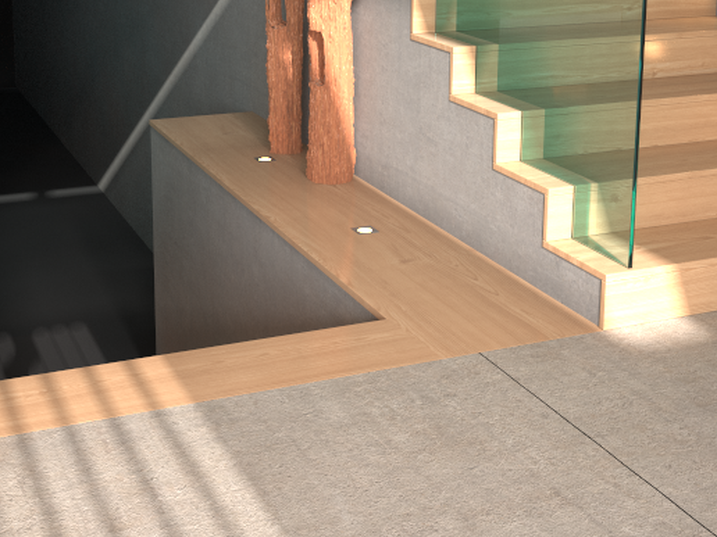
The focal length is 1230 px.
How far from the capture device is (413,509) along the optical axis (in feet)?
8.96

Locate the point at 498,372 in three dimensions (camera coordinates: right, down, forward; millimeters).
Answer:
(376, 275, 3386)

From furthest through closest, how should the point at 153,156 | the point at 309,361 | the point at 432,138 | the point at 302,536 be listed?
the point at 153,156, the point at 432,138, the point at 309,361, the point at 302,536

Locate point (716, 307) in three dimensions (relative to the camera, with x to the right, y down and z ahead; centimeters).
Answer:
(109, 11, 382)

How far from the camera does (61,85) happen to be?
11594mm

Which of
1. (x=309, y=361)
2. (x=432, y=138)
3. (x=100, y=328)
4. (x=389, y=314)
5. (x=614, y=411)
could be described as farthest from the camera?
(x=100, y=328)

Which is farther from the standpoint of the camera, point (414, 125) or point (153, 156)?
point (153, 156)

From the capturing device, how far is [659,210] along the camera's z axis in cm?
403

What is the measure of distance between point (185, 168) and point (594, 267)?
2551mm

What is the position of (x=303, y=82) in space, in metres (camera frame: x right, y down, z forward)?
(-0.26, -0.86, 5.67)

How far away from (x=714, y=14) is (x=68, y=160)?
7450 mm

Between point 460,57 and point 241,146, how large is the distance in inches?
66.6

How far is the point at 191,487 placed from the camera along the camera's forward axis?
2.80 metres

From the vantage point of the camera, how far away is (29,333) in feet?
24.5

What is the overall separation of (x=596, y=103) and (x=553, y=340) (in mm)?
721

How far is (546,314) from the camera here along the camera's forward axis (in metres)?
3.78

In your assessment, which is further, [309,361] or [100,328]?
[100,328]

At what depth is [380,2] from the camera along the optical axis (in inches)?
188

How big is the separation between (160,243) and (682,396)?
3570 millimetres

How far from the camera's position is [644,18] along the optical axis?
341cm

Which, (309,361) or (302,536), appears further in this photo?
(309,361)

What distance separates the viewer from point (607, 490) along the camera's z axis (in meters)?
2.81

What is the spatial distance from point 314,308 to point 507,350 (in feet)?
3.21
